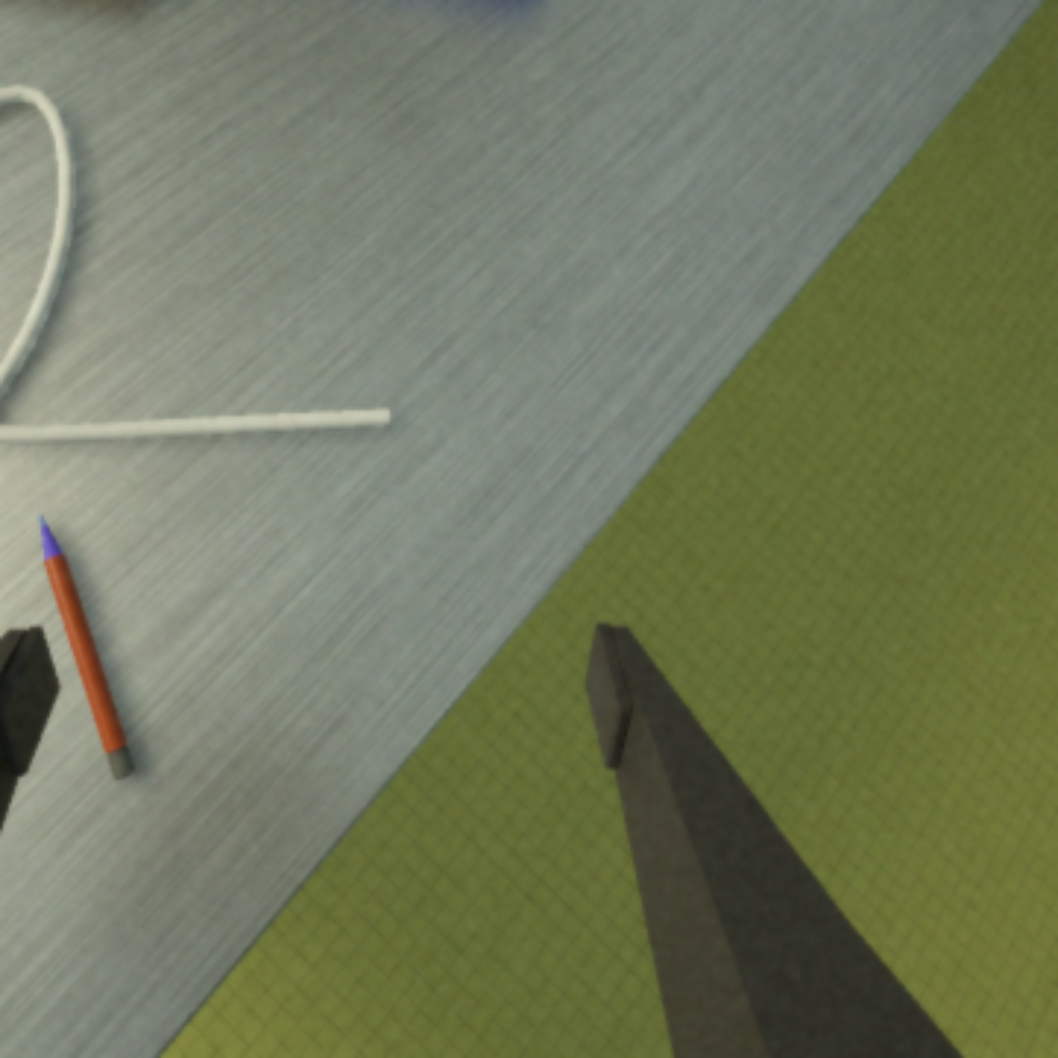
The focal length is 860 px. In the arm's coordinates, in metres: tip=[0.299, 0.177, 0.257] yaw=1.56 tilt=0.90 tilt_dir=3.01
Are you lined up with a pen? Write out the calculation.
Pen: at (86, 657)
Where the gripper would land if it went straight down: (277, 682)
Gap right in the picture ≈ -0.067 m
Gap up in the picture ≈ 0.007 m
Picture right, in the arm's axes = (cos(yaw), sin(yaw)) = (cos(1.56), sin(1.56)) = (0.011, 1.000)
Picture up, in the arm's axes = (-sin(yaw), cos(yaw)) = (-1.000, 0.011)
Move = gap right · picture right + gap up · picture up = -0.067 · (0.011, 1.000) + 0.007 · (-1.000, 0.011) = (-0.008, -0.067) m
Target = tip + move = (0.299, 0.177) + (-0.008, -0.067) = (0.291, 0.110) m
Distance to move = √((-0.008)² + (-0.067)²) = 0.067 m
Lined up (within 0.02 m)? 0.067 ≥ 0.02, so no
